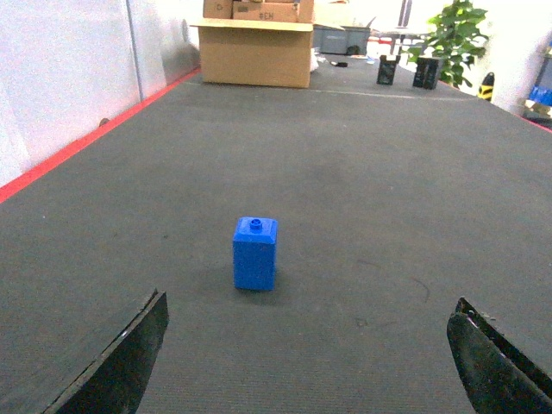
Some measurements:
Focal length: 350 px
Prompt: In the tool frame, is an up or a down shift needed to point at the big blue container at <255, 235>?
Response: down

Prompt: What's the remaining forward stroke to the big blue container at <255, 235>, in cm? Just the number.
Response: 23.0

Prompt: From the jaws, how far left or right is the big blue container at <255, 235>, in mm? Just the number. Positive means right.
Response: -36

